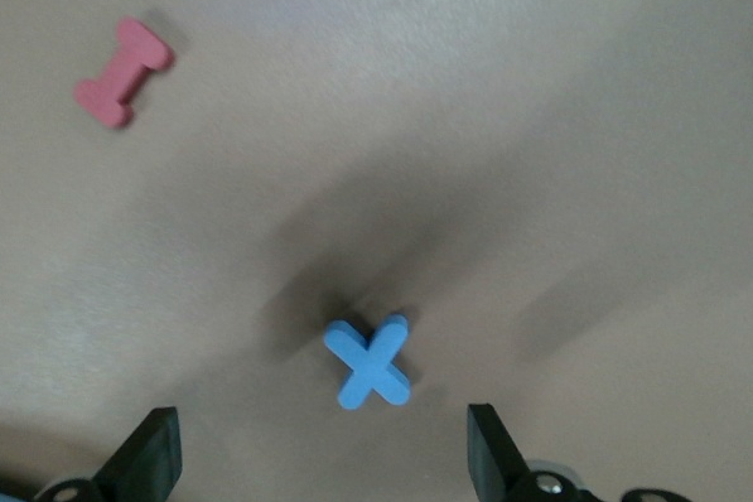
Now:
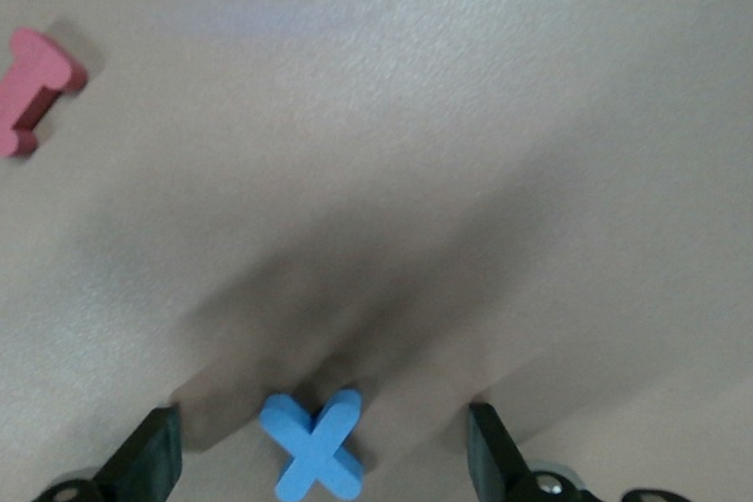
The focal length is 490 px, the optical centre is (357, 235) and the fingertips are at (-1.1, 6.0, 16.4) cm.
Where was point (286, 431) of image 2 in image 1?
[346, 348]
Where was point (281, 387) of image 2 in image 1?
[340, 314]
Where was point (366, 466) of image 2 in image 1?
[414, 376]
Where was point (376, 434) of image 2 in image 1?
[421, 350]
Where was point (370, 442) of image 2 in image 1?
[416, 356]
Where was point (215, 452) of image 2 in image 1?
[287, 365]
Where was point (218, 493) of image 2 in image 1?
[290, 401]
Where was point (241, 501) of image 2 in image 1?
[310, 408]
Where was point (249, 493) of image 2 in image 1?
[316, 401]
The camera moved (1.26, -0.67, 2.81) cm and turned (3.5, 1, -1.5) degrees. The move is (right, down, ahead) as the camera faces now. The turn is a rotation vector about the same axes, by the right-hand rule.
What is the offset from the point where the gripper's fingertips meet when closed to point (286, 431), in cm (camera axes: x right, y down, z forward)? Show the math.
Match in image 1: (346, 348)
Lens distortion: small
Without the rotation = (346, 348) rotated by (-3.5, -1, 1.5) degrees = (334, 380)
Parallax in y = 380 - 431 = -51 px
Pixels from centre = 380 - 235 = 145 px
Depth = (focal length * move down - pixels from centre * move ahead) / parallax = (490 * (-0.67) - 145 * 2.81) / (-51) = (-328.3 - 407.45) / (-51) = -735.75 / (-51) = 14.4 cm
Right of the camera = (x - centre x) * depth / focal length = (286 - 357) * 14.4 / 490 = -2.1 cm
Down from the camera = (y - centre y) * depth / focal length = (431 - 235) * 14.4 / 490 = 5.8 cm
Offset = (right, down, depth) - fingertips = (-2.1, 5.8, 14.4) - (-1.1, 6.0, 16.4) = (-1.0, -0.2, -2.0) cm
Between the fingers? yes
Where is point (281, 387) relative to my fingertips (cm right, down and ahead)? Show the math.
Match in image 1: (340, 314)
Lens distortion: small
Without the rotation = (340, 314) rotated by (-3.5, -1, 1.5) degrees = (329, 345)
Parallax in x = 329 - 281 = 48 px
Pixels from centre = 329 - 357 = -28 px
Depth = (focal length * move right - pixels from centre * move ahead) / parallax = (490 * 1.26 - (-28) * 2.81) / 48 = (617.4 - (-78.68)) / 48 = 696.08 / 48 = 14.5 cm
Right of the camera = (x - centre x) * depth / focal length = (281 - 357) * 14.5 / 490 = -2.2 cm
Down from the camera = (y - centre y) * depth / focal length = (387 - 235) * 14.5 / 490 = 4.5 cm
Offset = (right, down, depth) - fingertips = (-2.2, 4.5, 14.5) - (-1.1, 6.0, 16.4) = (-1.1, -1.5, -1.9) cm
Between the fingers? maybe
